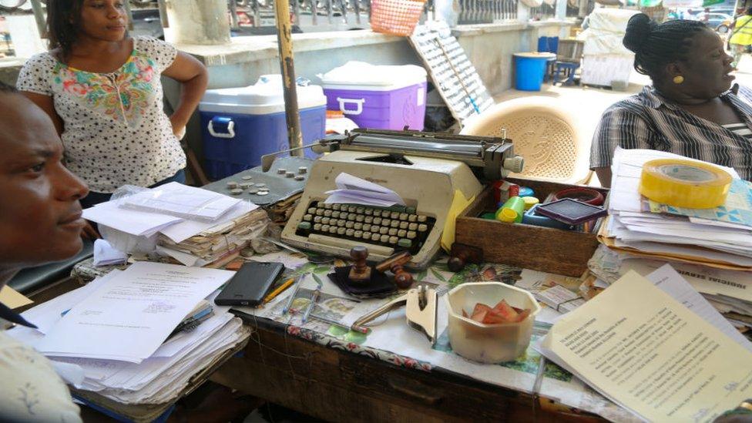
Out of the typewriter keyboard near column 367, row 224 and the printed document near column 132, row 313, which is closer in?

the printed document

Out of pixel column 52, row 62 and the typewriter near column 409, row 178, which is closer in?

the typewriter near column 409, row 178

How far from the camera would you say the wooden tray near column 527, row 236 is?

110.5 cm

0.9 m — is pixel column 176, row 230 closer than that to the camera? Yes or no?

no

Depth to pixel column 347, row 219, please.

122.7 cm

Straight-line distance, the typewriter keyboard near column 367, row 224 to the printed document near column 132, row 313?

46.6 cm

